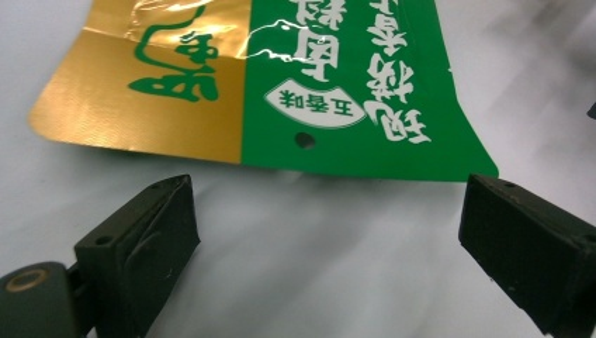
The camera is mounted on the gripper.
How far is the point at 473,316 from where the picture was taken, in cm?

roughly 12.2cm

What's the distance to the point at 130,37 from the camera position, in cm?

roughly 11.4cm

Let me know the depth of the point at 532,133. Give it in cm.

roughly 17.4cm

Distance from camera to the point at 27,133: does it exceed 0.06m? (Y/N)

Y

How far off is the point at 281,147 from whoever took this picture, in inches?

roughly 4.4in

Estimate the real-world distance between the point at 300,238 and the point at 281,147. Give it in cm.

roughly 3.4cm

